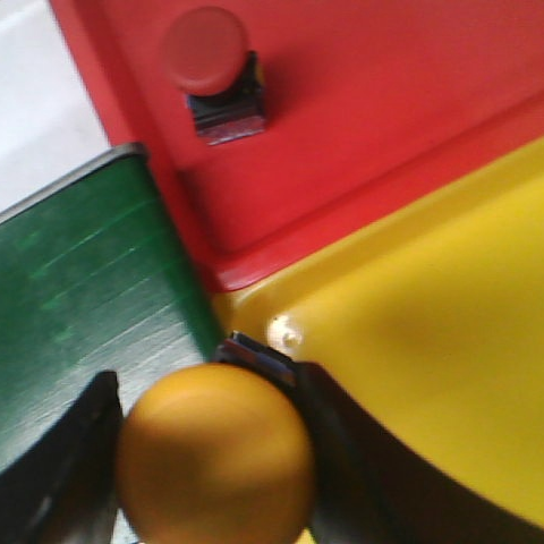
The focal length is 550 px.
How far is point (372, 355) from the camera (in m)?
0.261
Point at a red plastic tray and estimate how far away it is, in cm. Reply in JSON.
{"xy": [393, 96], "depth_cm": 28.0}
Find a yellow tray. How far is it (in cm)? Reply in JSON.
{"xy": [434, 312], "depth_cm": 26.0}
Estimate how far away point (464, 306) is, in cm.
25.9
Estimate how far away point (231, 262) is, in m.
0.253
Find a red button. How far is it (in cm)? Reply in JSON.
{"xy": [204, 44], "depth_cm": 22.5}
